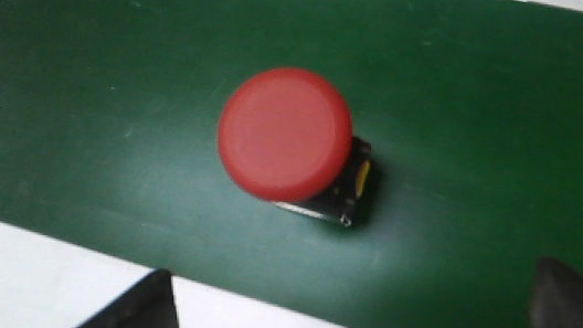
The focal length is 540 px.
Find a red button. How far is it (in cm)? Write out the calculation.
Position in the image: (285, 133)
Edges: (218, 135), (351, 135)
Apparent size = 351 − 218 = 133 px
True size ≈ 3.9 cm
Depth = focal length × true size / apparent size = 540 × 3.9 / 133 = 15.8 cm
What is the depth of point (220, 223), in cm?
22.3
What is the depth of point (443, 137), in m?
0.223
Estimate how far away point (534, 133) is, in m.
0.220
